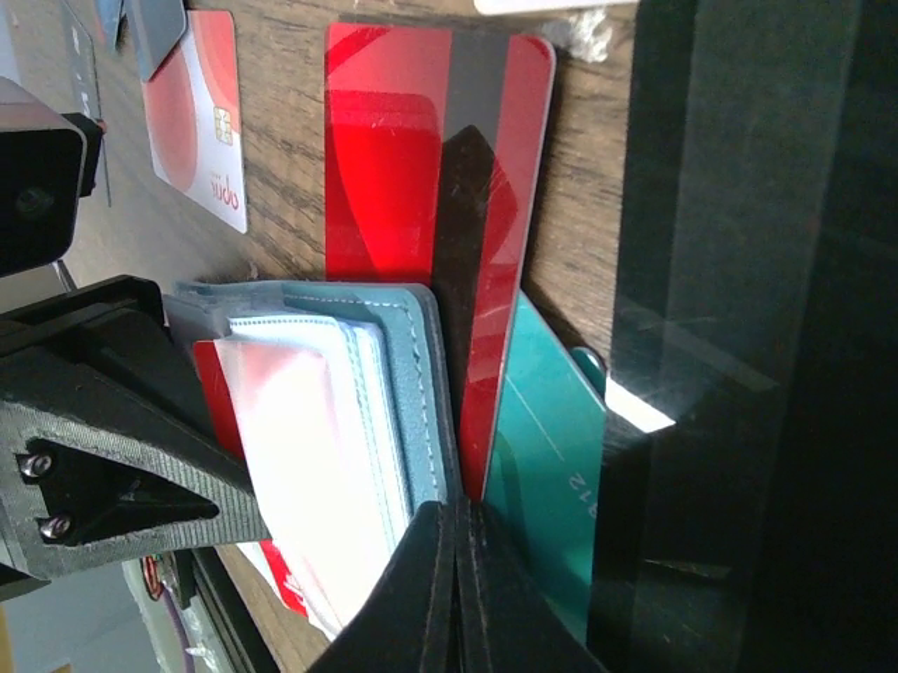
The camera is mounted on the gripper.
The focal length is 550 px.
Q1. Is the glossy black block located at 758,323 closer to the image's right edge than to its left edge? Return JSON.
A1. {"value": "yes"}

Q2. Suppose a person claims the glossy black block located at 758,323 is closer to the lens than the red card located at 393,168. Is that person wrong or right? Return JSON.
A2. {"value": "right"}

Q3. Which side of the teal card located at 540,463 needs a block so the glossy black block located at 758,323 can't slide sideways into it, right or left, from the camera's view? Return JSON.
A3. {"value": "right"}

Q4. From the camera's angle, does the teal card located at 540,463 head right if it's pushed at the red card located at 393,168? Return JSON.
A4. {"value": "no"}

